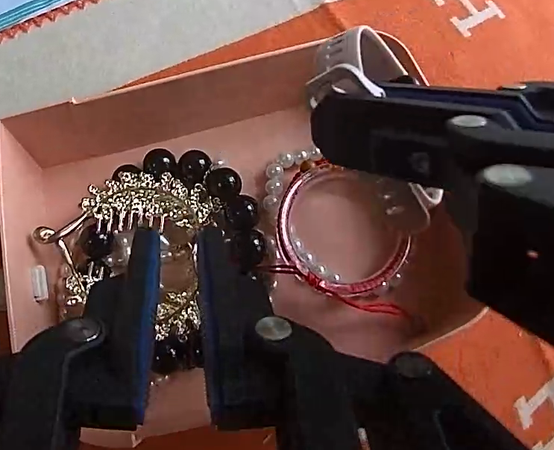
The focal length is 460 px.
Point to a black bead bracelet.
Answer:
[230,195]

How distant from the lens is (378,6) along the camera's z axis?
252 millimetres

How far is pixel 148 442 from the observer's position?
0.563 ft

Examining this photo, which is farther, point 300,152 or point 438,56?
point 438,56

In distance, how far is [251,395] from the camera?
0.248 feet

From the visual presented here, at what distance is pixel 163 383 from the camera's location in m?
0.177

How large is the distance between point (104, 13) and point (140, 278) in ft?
0.680

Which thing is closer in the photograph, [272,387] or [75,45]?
[272,387]

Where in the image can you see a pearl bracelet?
(278,171)

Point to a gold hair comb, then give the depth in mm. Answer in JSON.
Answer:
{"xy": [136, 201], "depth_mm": 185}

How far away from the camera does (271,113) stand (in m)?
0.219

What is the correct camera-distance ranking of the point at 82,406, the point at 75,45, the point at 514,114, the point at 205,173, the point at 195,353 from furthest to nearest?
the point at 75,45 → the point at 205,173 → the point at 195,353 → the point at 514,114 → the point at 82,406

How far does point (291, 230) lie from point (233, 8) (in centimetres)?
13.7

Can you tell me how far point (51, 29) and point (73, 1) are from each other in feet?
0.083

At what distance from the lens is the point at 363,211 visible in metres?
0.207

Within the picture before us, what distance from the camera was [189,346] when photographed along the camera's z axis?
173mm

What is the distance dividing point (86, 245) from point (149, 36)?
12.8 centimetres

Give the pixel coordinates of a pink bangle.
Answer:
[340,235]

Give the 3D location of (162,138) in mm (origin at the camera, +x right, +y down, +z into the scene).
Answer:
(-53, -40, 207)

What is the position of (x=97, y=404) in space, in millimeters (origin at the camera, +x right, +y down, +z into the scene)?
(-28, 31, 69)

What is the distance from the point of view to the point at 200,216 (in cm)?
19.0

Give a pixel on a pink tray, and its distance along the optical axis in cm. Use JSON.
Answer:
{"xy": [43, 137], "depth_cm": 17.6}
